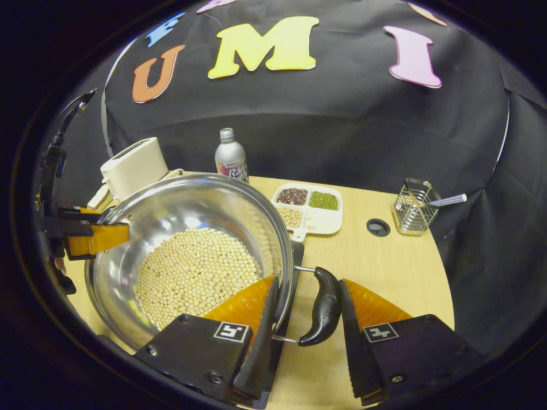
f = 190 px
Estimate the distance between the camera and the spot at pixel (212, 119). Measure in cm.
56.3 centimetres
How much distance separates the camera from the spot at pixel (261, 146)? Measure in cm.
59.3 centimetres
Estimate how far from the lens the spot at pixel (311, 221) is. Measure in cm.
35.3 centimetres
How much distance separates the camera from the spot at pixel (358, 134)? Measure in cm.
46.0 centimetres
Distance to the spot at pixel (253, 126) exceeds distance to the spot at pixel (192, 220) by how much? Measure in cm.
27.8 centimetres
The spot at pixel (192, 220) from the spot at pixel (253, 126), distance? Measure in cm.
42.5 centimetres
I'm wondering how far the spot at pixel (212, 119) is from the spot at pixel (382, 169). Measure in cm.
61.9 centimetres
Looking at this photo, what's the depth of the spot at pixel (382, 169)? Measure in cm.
50.5 centimetres
